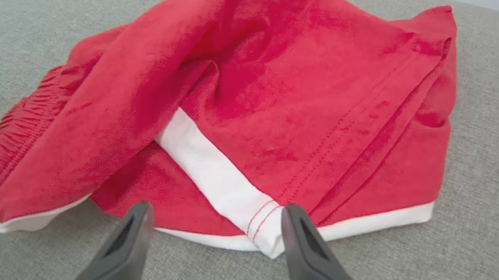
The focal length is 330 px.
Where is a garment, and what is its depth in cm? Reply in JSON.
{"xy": [259, 101], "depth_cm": 18.3}
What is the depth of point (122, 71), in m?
0.15
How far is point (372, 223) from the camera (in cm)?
15.0
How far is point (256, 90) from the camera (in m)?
0.19
